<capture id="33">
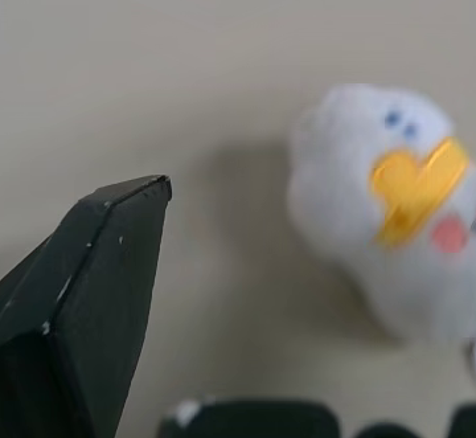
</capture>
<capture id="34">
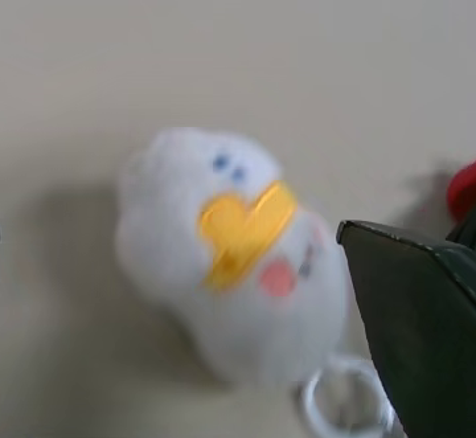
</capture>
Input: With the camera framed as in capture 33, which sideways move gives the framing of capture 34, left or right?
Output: Right
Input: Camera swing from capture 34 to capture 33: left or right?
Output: Left
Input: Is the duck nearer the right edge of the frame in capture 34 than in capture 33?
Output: No
